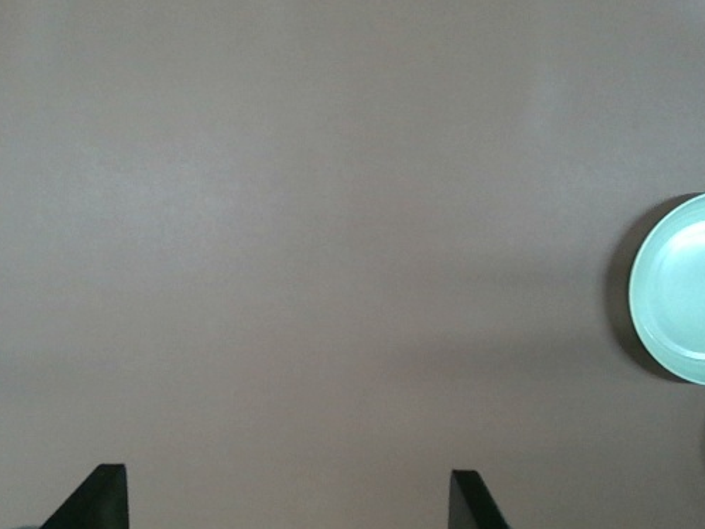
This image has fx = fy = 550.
Operator: Not the pixel distance, the real one: how far is pixel x=474, y=159 from pixel x=644, y=10?
Robot: 220 millimetres
Operator: How far into the scene is pixel x=33, y=241, counting from the camera?
Robot: 561 millimetres
Operator: What's the depth to pixel x=58, y=85?
Robot: 553 millimetres
